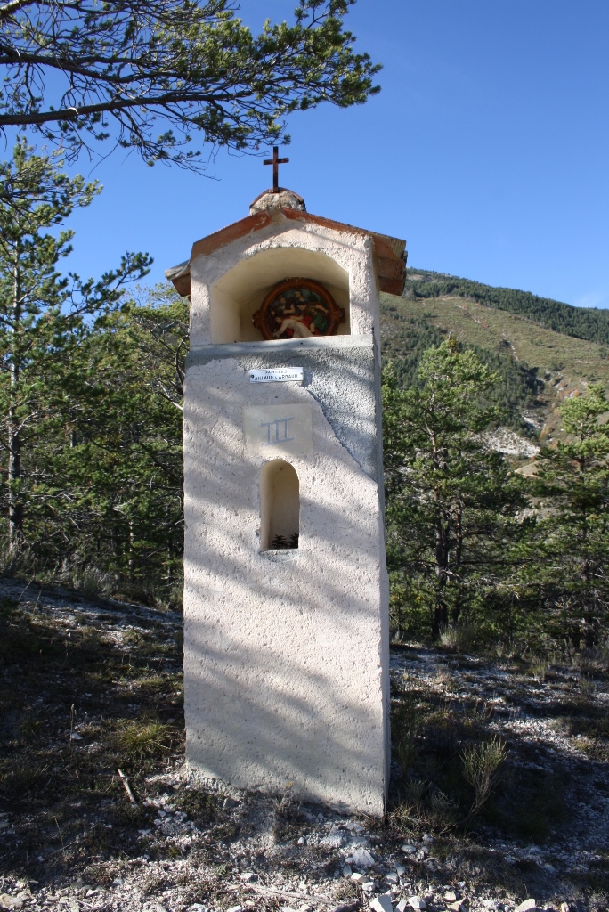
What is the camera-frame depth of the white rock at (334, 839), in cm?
405.1
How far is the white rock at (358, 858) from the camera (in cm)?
390.2
